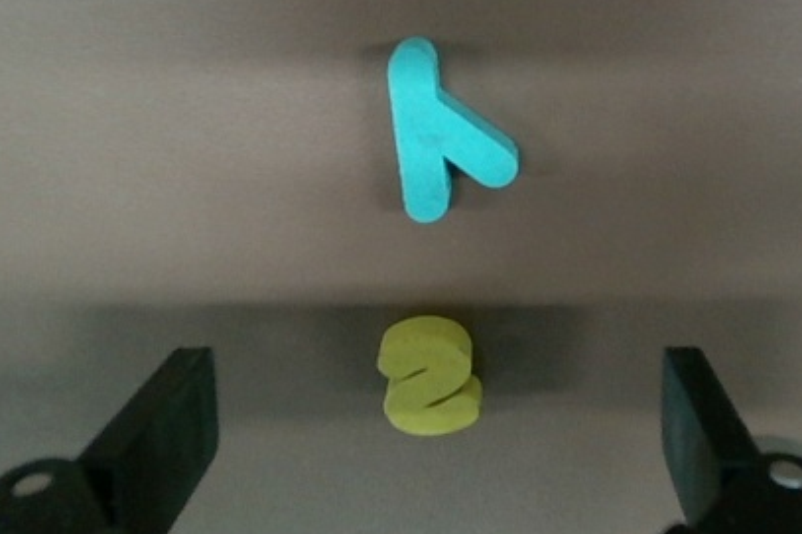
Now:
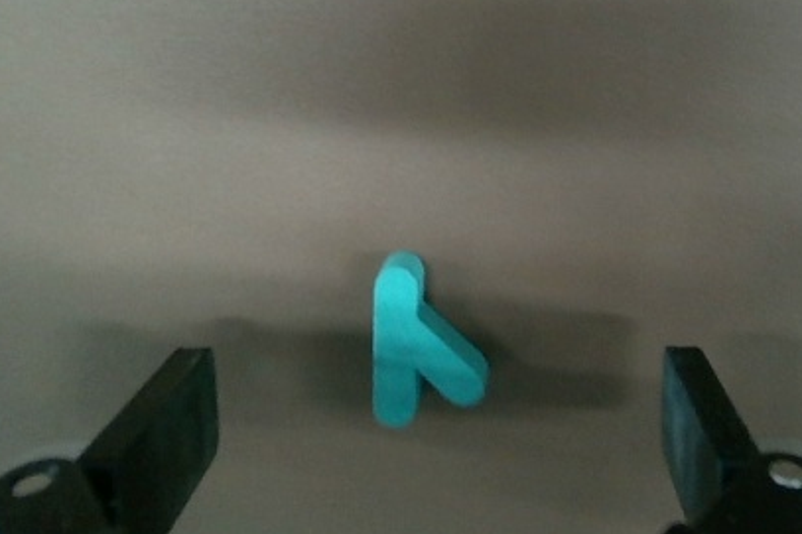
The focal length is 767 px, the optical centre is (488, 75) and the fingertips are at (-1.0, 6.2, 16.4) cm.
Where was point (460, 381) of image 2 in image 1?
[491, 159]
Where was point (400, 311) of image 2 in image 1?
[419, 94]
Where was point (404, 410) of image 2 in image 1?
[436, 202]
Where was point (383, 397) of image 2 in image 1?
[413, 189]
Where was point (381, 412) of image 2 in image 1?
[413, 208]
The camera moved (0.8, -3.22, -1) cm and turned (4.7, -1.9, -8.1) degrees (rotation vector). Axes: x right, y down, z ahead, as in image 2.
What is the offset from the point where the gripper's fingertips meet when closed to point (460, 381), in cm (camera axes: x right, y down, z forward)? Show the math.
Match in image 1: (491, 159)
Lens distortion: small
With the camera's turn undone = (491, 159) rotated by (-4.7, 1.9, 8.1) degrees = (500, 225)
Parallax in y = 225 - 381 = -156 px
Pixels from centre = 225 - 75 = 150 px
Depth = (focal length * move down - pixels from centre * move ahead) / parallax = (767 * (-3.22) - 150 * (-1)) / (-156) = (-2469.74 - (-150)) / (-156) = -2319.74 / (-156) = 14.9 cm
Right of the camera = (x - centre x) * depth / focal length = (460 - 488) * 14.9 / 767 = -0.5 cm
Down from the camera = (y - centre y) * depth / focal length = (381 - 75) * 14.9 / 767 = 5.9 cm
Offset = (right, down, depth) - fingertips = (-0.5, 5.9, 14.9) - (-1.0, 6.2, 16.4) = (0.5, -0.3, -1.5) cm
Would closing now pinch that exact spot? yes
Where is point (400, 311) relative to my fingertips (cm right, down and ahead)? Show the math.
Match in image 1: (419, 94)
Lens distortion: small
With the camera's turn undone = (419, 94) rotated by (-4.7, 1.9, 8.1) degrees = (438, 149)
Parallax in y = 149 - 311 = -162 px
Pixels from centre = 149 - 75 = 74 px
Depth = (focal length * move down - pixels from centre * move ahead) / parallax = (767 * (-3.22) - 74 * (-1)) / (-162) = (-2469.74 - (-74)) / (-162) = -2395.74 / (-162) = 14.8 cm
Right of the camera = (x - centre x) * depth / focal length = (400 - 488) * 14.8 / 767 = -1.7 cm
Down from the camera = (y - centre y) * depth / focal length = (311 - 75) * 14.8 / 767 = 4.6 cm
Offset = (right, down, depth) - fingertips = (-1.7, 4.6, 14.8) - (-1.0, 6.2, 16.4) = (-0.7, -1.6, -1.6) cm
Would closing now pinch that exact spot? no
